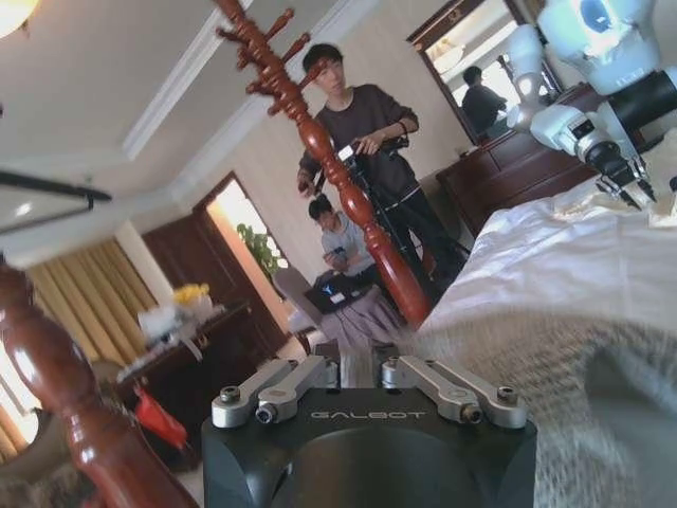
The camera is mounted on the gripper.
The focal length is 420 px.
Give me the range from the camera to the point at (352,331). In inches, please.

around 109.6 in

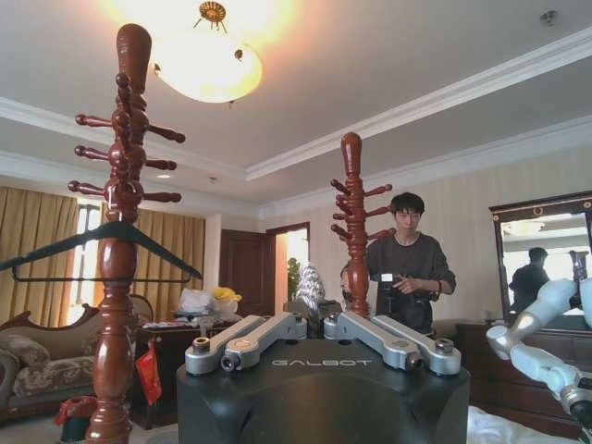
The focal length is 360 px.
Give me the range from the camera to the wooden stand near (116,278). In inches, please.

around 32.0 in

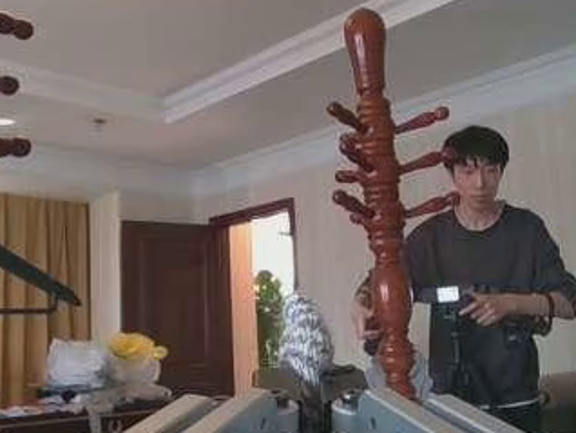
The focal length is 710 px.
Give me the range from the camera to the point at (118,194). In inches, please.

around 209.6 in

